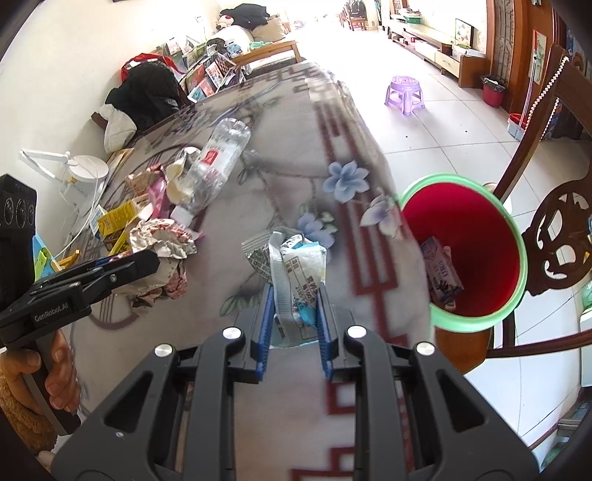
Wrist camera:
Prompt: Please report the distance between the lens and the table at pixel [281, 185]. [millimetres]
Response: ~290 mm

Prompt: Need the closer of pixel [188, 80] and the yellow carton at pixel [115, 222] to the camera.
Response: The yellow carton at pixel [115, 222]

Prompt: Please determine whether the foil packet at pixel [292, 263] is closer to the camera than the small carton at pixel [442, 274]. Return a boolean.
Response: True

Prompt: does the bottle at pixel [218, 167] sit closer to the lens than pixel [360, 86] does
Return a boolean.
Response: True

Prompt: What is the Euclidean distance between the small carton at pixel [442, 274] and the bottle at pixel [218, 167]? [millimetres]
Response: ~432 mm

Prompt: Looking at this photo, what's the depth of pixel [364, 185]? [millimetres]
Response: ~252 mm

